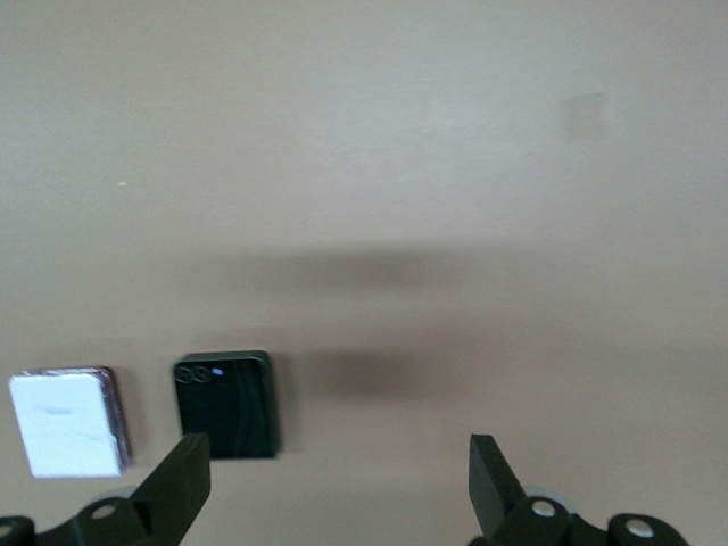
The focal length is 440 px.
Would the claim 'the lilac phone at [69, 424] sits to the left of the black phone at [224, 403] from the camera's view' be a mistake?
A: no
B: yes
A

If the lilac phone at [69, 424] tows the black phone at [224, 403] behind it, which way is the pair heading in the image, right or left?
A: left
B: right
A

